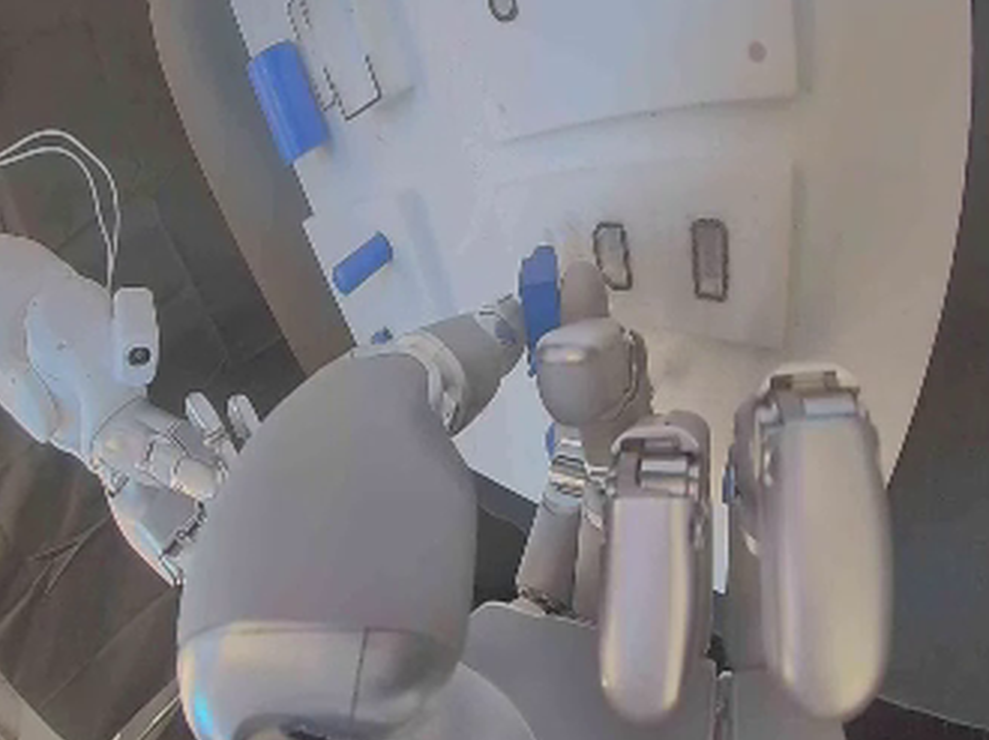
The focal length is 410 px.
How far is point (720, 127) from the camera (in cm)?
10.0
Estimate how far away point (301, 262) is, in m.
0.399
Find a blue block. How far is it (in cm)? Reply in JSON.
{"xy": [283, 88], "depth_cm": 19.9}
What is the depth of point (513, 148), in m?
0.151
